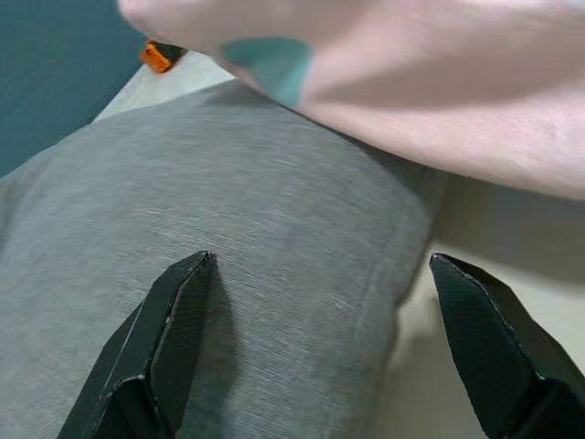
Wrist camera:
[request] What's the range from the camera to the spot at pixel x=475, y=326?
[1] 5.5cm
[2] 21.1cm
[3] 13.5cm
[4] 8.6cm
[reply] 4
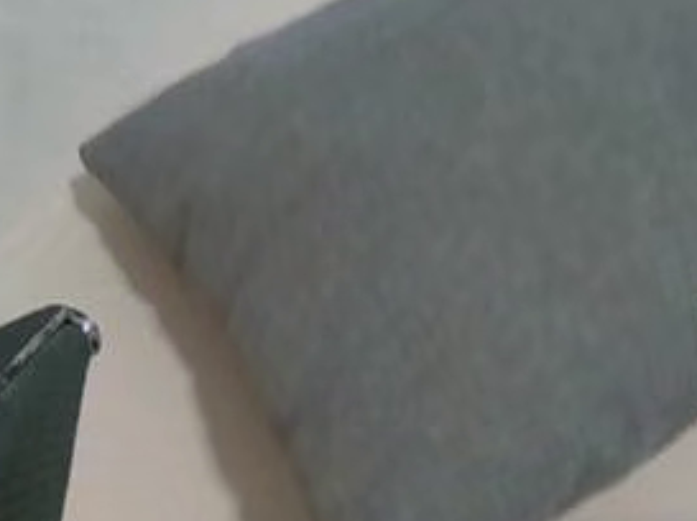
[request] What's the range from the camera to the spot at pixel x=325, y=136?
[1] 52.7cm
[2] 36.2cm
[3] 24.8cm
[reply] 2
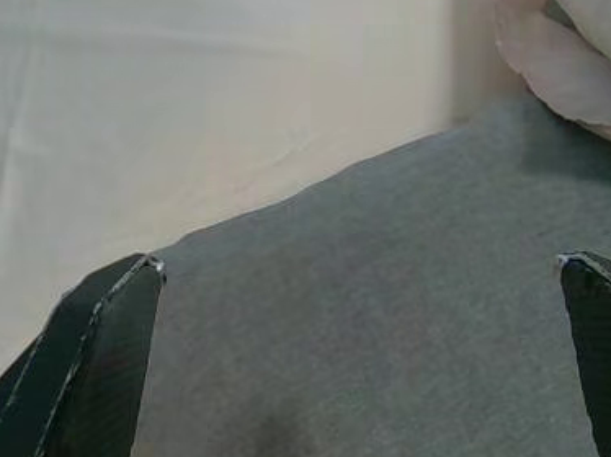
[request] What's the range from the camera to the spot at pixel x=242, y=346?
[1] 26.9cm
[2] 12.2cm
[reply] 1
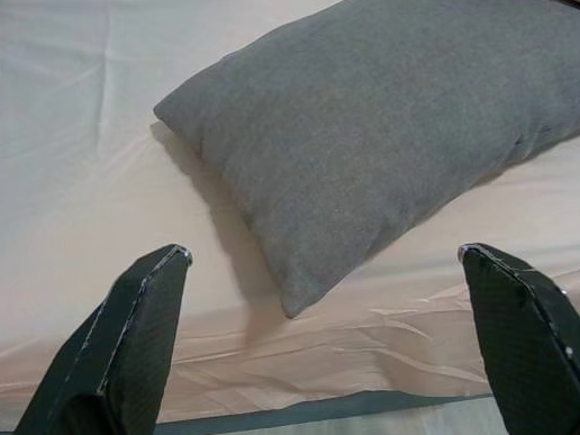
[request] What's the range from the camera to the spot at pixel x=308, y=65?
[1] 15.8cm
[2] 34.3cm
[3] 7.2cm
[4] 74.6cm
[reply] 2
